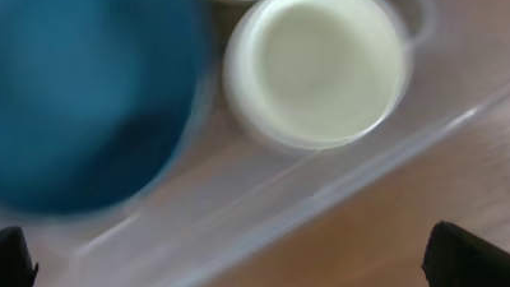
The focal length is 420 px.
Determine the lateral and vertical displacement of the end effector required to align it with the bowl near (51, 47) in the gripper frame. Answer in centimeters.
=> 13.4 to the left; 2.7 down
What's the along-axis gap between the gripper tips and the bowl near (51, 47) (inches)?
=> 8.7
